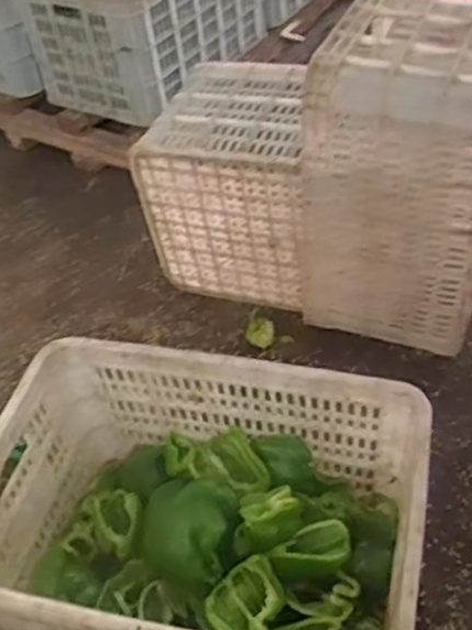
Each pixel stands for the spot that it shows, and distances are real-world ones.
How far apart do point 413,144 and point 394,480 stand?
1.602ft

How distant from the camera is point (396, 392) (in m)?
0.838

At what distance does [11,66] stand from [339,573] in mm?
1406

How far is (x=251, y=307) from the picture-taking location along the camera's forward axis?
1.364 m

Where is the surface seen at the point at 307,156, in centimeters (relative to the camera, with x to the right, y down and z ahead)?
(11.0, -24.1, 106.5)

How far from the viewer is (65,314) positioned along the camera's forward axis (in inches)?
54.72

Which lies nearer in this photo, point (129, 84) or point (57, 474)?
point (57, 474)

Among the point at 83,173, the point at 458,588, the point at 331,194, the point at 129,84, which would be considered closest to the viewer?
the point at 458,588

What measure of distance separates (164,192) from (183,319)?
0.826 ft

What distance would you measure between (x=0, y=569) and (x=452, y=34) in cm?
99.0

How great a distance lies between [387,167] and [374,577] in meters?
0.586

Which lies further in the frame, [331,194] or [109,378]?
[331,194]

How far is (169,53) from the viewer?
1.554 m

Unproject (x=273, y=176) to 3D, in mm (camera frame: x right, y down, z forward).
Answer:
(62, -227, 1145)

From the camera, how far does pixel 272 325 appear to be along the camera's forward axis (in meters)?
1.289

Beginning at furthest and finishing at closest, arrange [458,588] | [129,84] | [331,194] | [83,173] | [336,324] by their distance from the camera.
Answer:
[83,173] > [129,84] > [336,324] > [331,194] > [458,588]

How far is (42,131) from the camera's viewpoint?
178.3cm

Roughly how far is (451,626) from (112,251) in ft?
3.213

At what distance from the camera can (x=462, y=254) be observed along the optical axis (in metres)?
1.071

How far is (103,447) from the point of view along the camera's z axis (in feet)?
3.516

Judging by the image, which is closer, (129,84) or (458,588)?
(458,588)

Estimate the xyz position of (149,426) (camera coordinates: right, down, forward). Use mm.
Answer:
(-131, 168, 1041)

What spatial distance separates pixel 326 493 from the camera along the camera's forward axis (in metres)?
0.939
